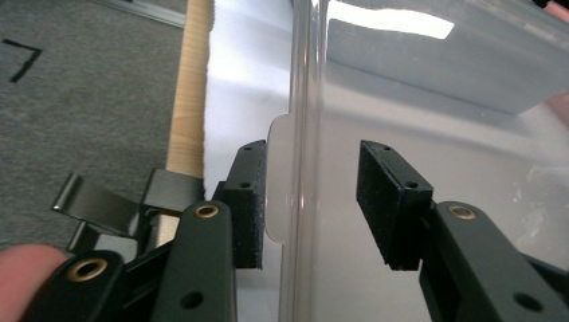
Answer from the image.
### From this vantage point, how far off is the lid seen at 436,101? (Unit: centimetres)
25.9 cm

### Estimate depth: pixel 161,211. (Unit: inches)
5.4 in

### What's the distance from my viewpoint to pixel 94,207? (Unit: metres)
0.153 m

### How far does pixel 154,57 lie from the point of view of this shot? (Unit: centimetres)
111.0 cm

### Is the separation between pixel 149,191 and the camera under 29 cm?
Yep

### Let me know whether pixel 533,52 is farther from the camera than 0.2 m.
Yep

